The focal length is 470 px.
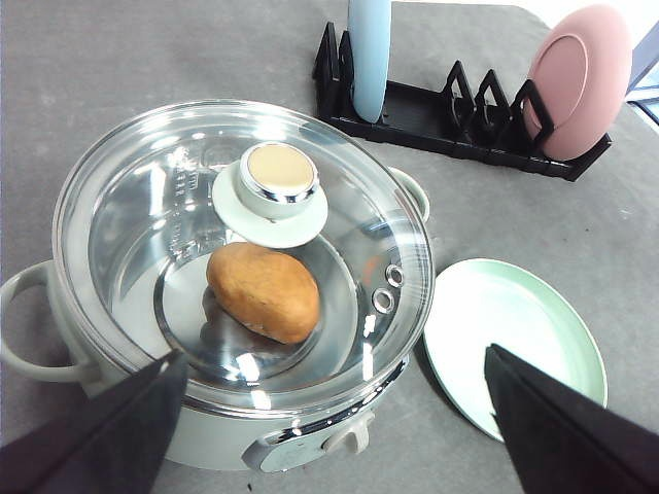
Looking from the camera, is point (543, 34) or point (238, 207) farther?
point (543, 34)

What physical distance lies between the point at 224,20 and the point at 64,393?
56.1 cm

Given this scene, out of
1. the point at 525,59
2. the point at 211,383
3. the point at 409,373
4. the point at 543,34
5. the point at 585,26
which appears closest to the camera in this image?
the point at 211,383

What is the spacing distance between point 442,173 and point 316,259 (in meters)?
0.282

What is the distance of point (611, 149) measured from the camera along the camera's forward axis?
807 mm

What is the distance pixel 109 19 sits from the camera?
0.612m

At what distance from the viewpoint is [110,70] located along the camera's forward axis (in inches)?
21.91

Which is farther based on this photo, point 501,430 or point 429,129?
point 429,129

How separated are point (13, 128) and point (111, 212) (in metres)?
0.250

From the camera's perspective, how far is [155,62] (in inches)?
23.23

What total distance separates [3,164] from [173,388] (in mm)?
444

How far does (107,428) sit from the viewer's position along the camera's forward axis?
0.286 ft

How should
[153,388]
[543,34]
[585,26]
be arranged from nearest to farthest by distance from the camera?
1. [153,388]
2. [585,26]
3. [543,34]

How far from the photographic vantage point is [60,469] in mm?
75

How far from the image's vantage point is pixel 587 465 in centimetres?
8.3

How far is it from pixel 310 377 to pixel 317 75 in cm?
44.4

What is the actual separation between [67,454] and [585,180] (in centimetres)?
78.4

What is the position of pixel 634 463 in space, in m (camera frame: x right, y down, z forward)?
(0.046, 0.034, 0.073)

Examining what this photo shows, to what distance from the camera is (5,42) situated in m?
0.532

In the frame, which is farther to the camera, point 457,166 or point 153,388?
point 457,166

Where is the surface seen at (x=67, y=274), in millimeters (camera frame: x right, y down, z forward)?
(-151, 15, 258)

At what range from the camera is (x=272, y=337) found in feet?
1.146

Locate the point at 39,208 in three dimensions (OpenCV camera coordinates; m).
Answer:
(-0.274, -0.034, 0.425)
